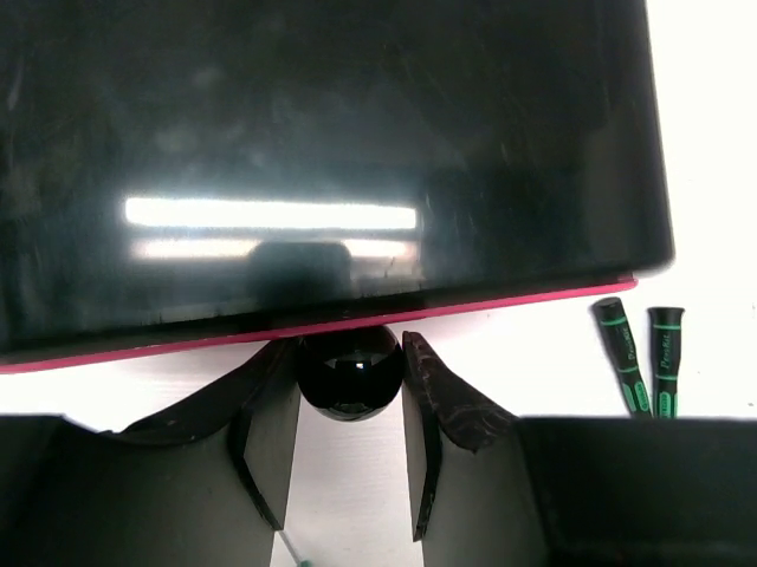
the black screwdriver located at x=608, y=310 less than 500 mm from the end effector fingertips yes
